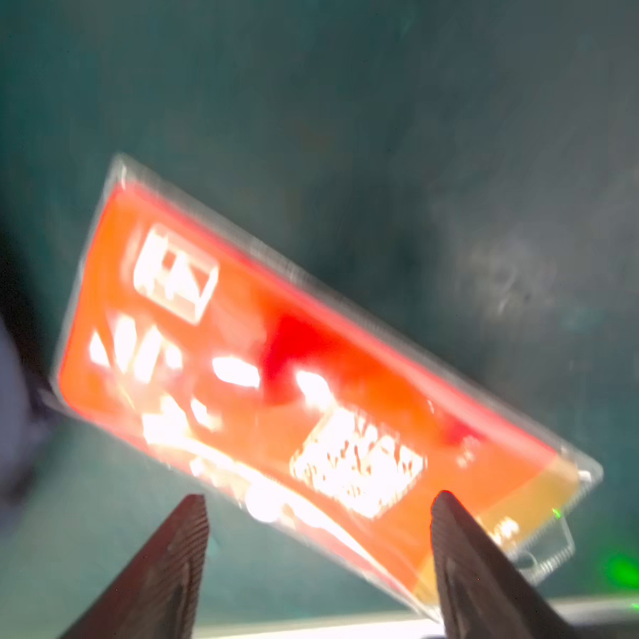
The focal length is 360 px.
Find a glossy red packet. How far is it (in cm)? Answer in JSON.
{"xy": [287, 360], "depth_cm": 11.1}
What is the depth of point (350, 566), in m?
0.144
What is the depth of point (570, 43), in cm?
7.8
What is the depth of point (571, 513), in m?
0.122
